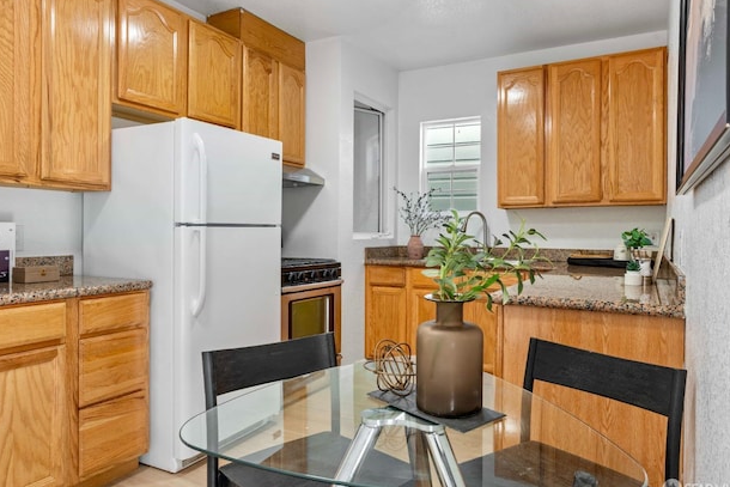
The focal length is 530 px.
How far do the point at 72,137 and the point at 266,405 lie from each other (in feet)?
6.11

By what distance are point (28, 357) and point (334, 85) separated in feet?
9.20

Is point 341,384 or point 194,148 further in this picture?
point 194,148

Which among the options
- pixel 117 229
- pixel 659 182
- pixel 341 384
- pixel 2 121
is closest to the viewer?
pixel 341 384

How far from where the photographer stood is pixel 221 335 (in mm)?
2742

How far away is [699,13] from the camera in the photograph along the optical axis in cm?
102

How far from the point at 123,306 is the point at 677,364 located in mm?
2287

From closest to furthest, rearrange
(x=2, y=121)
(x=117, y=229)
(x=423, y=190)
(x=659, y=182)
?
(x=2, y=121) → (x=117, y=229) → (x=659, y=182) → (x=423, y=190)

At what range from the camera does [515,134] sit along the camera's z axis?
13.4 feet

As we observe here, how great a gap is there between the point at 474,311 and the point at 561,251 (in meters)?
0.97

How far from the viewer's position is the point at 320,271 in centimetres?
374

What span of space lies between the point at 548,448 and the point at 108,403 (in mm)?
2043

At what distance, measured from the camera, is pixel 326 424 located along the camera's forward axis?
4.00 ft

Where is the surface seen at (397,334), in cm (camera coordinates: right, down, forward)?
(27, 74, 429)

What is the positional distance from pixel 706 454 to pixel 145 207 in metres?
2.46

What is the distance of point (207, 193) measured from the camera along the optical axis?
2.65 meters

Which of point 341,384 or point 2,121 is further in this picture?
point 2,121

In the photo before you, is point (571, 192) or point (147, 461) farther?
point (571, 192)

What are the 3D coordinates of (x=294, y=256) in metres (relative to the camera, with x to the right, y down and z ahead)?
(-0.56, 0.10, 4.19)

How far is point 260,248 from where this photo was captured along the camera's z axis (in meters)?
2.99

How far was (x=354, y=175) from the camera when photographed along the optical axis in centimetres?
482

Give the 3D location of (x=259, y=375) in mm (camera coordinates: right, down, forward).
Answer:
(-314, 390, 1558)

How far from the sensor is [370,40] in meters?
4.09
